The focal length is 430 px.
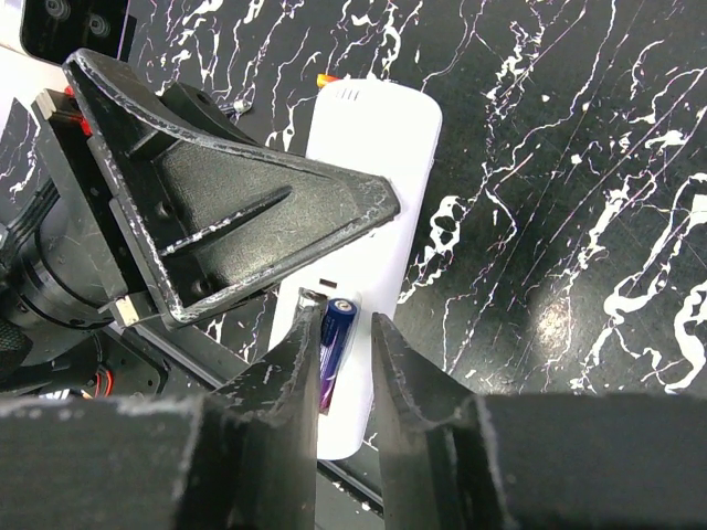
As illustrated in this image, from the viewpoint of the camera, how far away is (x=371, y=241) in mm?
146

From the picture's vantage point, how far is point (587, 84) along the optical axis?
0.291 m

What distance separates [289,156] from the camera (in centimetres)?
14.1

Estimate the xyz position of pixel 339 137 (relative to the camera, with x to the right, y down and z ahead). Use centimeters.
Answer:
(-0.6, -4.4, 14.4)

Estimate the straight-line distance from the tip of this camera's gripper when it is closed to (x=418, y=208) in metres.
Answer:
0.046

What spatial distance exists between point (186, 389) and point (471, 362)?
0.866 feet

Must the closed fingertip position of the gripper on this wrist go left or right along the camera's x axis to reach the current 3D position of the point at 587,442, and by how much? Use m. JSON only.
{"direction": "right", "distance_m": 0.021}

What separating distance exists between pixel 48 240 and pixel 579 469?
0.195m

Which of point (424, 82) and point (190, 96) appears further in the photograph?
point (424, 82)

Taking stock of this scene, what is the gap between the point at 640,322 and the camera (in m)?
0.276

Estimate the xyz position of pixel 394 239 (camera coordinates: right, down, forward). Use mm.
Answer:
(13, -10, 147)

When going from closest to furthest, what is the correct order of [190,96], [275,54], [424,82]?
1. [190,96]
2. [424,82]
3. [275,54]

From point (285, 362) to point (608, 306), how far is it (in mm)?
258

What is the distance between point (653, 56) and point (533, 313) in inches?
7.24

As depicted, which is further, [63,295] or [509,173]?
[509,173]

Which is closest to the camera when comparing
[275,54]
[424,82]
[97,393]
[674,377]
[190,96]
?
[190,96]

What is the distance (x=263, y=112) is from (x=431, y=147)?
0.918 ft

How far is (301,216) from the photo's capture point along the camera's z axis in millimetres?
142

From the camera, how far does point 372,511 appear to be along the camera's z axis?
337 millimetres

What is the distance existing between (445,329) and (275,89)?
252 mm

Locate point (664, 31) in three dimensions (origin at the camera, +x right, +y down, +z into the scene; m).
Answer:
(0.198, -0.154, 0.276)

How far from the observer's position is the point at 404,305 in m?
0.333

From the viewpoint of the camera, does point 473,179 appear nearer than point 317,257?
No

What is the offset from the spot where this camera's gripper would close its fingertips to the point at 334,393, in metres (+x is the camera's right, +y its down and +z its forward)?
(-0.007, 0.026, 0.011)

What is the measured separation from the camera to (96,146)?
0.149 meters

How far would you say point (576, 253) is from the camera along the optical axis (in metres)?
0.291

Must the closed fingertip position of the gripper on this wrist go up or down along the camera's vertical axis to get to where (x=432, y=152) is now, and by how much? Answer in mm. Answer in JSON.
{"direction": "up", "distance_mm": 59}
